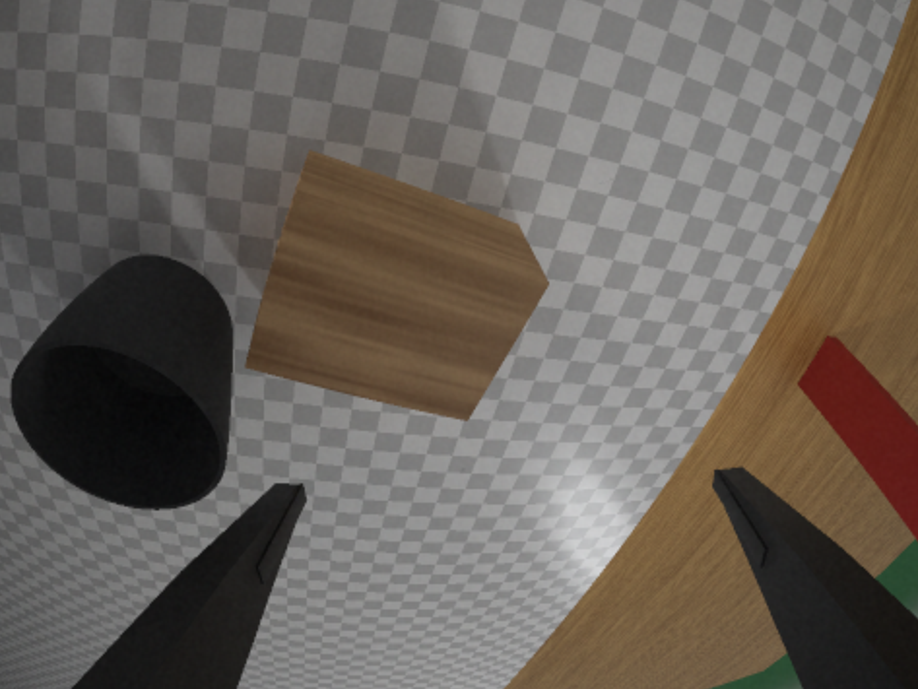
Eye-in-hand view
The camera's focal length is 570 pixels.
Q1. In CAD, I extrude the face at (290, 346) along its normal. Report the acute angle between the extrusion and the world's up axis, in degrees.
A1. 0 deg

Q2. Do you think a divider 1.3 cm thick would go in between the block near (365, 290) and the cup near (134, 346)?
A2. no

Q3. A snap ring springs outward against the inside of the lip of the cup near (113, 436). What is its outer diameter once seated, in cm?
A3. 6.6 cm

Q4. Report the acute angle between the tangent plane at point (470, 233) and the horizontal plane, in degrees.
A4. 90 deg

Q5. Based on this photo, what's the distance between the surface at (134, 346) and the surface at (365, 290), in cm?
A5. 6.3 cm

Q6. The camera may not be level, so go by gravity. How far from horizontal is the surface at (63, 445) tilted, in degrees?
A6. 86 deg

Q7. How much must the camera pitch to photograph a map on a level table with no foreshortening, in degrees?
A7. 39 deg

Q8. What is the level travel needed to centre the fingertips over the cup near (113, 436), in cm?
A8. 11.1 cm

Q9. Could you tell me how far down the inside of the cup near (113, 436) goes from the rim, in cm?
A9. 4.8 cm

